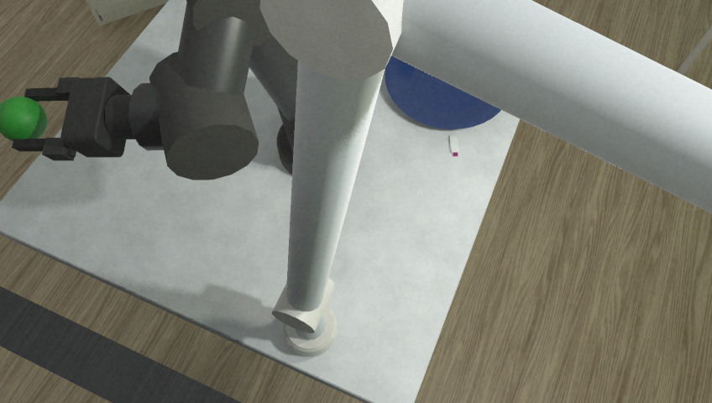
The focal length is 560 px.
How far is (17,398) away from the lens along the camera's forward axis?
161.4cm

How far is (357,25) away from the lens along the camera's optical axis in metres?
0.216

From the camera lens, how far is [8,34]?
226.9 centimetres

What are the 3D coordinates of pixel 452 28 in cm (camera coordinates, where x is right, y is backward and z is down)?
(3.7, -21.8, -6.7)

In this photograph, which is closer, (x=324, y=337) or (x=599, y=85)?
(x=599, y=85)

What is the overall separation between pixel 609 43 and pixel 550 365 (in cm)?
161.5

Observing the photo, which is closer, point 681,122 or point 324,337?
point 681,122

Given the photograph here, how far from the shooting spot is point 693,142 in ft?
0.716

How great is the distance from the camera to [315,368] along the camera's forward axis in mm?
798

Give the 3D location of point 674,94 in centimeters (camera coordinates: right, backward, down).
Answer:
(12.3, -21.8, -4.1)

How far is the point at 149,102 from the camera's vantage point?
622 millimetres

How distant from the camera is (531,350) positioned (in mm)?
1688

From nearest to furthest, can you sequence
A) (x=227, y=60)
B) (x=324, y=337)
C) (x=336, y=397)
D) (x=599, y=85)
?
(x=599, y=85)
(x=227, y=60)
(x=324, y=337)
(x=336, y=397)

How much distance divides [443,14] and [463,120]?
30.96 inches

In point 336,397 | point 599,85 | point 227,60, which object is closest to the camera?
point 599,85

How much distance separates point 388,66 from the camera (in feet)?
3.381

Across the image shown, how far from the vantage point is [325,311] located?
0.801 metres

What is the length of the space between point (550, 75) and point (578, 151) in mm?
1948

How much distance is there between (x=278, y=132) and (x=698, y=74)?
6.426ft

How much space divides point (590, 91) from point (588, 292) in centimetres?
171.5

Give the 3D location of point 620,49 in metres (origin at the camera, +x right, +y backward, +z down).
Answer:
(0.105, -0.223, -0.060)

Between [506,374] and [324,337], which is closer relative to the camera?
[324,337]

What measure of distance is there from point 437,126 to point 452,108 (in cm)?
6.4
